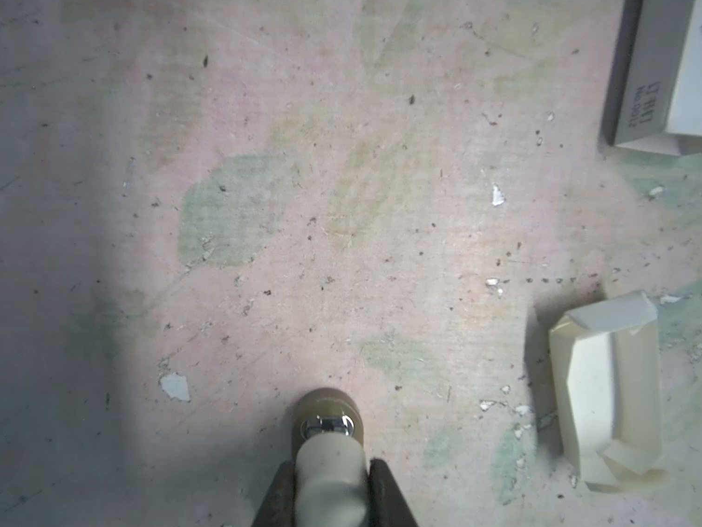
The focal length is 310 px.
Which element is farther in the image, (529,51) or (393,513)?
(529,51)

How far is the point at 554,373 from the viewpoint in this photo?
12.8 centimetres

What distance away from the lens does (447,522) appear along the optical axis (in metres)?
0.131

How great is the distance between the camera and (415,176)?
0.390 ft

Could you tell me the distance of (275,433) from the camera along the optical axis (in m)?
0.118

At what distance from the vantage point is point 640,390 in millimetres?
124

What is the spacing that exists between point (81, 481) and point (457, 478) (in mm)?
153

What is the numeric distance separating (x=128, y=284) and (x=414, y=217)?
10.6cm

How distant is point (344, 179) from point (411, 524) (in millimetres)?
96

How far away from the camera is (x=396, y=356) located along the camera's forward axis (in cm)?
12.3

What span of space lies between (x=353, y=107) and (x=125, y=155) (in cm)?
7.9

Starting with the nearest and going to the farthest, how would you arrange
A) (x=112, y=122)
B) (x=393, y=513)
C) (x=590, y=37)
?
(x=393, y=513), (x=112, y=122), (x=590, y=37)

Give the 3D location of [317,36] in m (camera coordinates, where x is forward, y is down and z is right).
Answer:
(0.111, -0.070, -0.012)

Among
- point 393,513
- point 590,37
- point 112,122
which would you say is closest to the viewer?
point 393,513

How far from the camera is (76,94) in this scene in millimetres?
102

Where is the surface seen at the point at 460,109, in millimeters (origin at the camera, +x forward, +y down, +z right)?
(119, -50, 38)

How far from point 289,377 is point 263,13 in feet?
0.388

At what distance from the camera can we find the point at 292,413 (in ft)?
0.390

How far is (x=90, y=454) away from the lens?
0.109m

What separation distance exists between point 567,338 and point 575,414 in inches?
1.23

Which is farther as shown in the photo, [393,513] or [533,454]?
[533,454]

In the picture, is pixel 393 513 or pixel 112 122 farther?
pixel 112 122

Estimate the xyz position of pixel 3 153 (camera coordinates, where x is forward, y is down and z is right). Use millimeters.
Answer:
(100, -34, -115)
